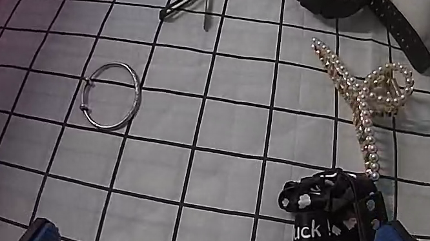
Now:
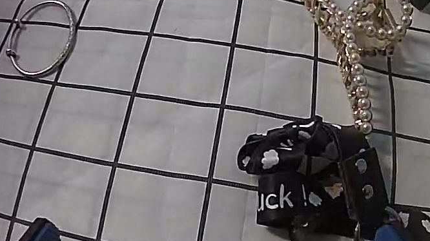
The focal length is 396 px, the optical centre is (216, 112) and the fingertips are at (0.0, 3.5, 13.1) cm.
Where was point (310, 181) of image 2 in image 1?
[332, 216]
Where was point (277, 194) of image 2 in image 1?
[309, 227]
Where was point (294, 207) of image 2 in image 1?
[321, 236]
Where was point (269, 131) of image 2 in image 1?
[302, 178]
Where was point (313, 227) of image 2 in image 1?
out of view
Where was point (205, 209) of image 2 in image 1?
[253, 238]
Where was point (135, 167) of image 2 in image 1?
[198, 206]
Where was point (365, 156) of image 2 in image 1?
[374, 197]
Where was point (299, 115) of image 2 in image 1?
[324, 165]
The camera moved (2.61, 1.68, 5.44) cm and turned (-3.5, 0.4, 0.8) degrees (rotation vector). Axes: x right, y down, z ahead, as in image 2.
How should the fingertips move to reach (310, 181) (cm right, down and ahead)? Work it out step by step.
Match in image 1: (332, 216)
Lens distortion: too large to triangulate
Depth: about 17.0 cm
Right of the camera: about 4.1 cm
Down from the camera: about 3.1 cm
From the fingertips = (right, down, depth) - fingertips = (4.1, 3.1, 17.0) - (0.0, 3.5, 13.1) = (4.1, -0.4, 3.9) cm
Between the fingers? no
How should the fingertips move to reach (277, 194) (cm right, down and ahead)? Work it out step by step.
Match in image 1: (309, 227)
Lens distortion: too large to triangulate
Depth: about 16.0 cm
Right of the camera = (x - centre x) * depth / focal length = (277 - 216) * 16.0 / 396 = 2.5 cm
Down from the camera = (y - centre y) * depth / focal length = (194 - 112) * 16.0 / 396 = 3.3 cm
From the fingertips = (right, down, depth) - fingertips = (2.5, 3.3, 16.0) - (0.0, 3.5, 13.1) = (2.5, -0.2, 2.9) cm
Between the fingers? no
